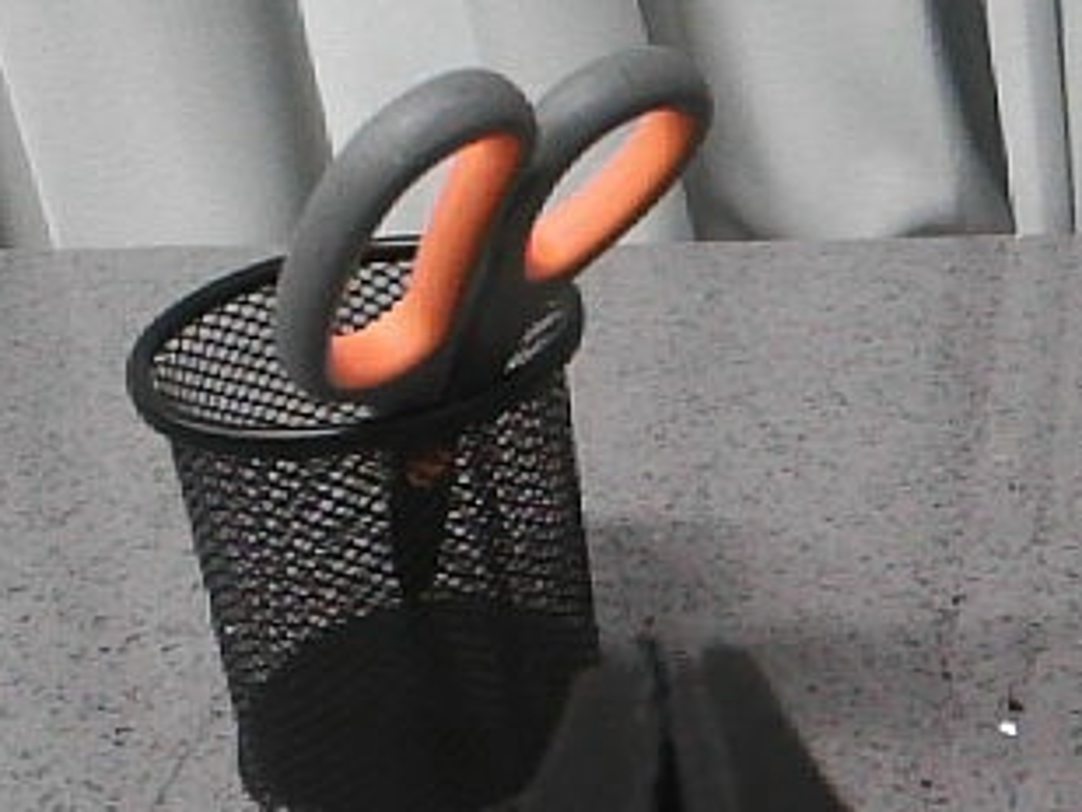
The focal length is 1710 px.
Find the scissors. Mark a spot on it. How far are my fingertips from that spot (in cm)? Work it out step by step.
Where the fingertips would meet: at (681, 793), depth ≈ 11.7 cm
Scissors: at (498, 250), depth ≈ 27.8 cm
Ahead = object depth − fingertip depth = 27.8 − 11.7 = 16.1 cm
Right of the fingertips ≈ -2.9 cm
Down from the fingertips ≈ -4.4 cm
Total distance = √(ahead² + right² + down²) = √(16.1² + (-2.9)² + (-4.4)²) = 16.9 cm
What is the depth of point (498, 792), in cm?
34.3
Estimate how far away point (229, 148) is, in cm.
64.5
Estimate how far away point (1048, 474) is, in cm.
44.5
